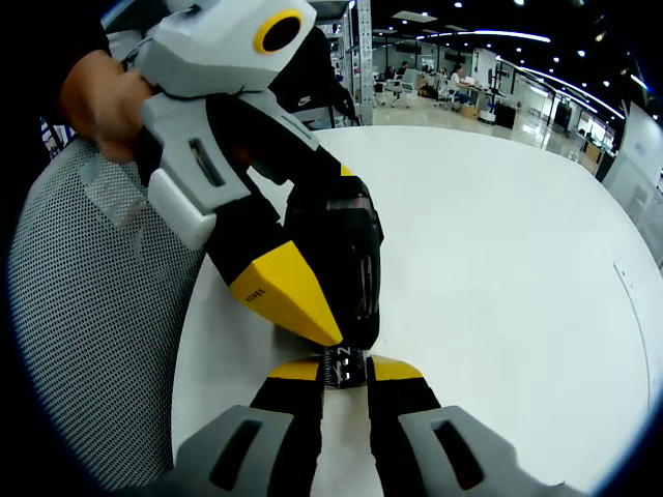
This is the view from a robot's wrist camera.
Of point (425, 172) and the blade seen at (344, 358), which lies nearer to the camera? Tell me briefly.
The blade seen at (344, 358) is in front.

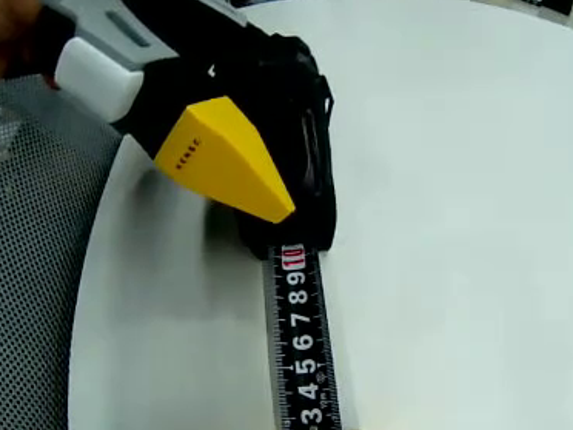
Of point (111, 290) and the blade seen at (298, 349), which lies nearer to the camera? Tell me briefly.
The blade seen at (298, 349) is in front.

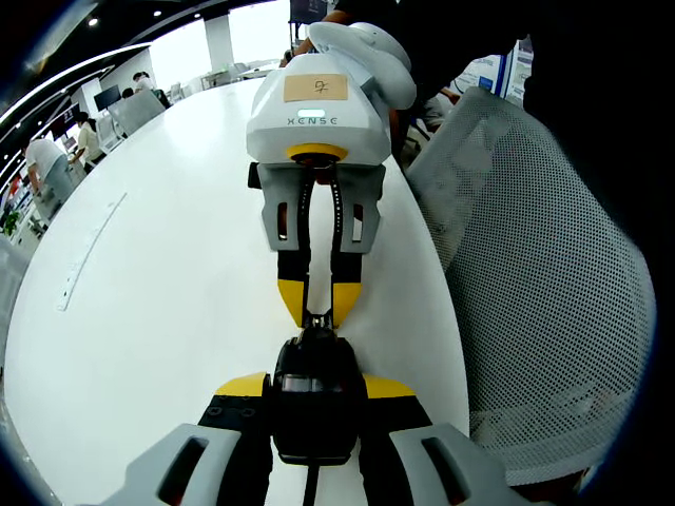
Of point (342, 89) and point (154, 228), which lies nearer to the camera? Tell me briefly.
Point (342, 89) is in front.

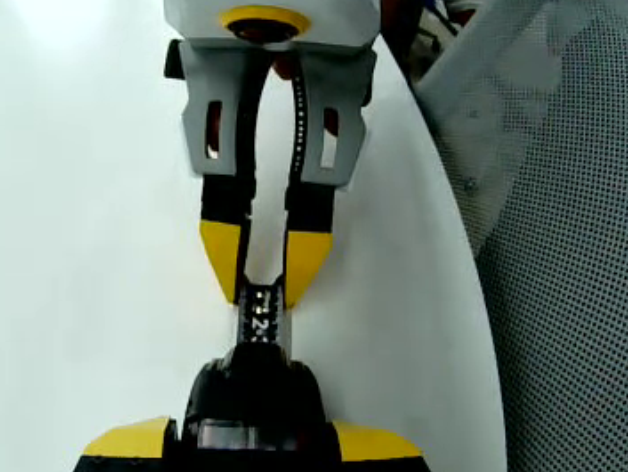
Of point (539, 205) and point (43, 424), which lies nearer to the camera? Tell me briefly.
Point (43, 424) is in front.

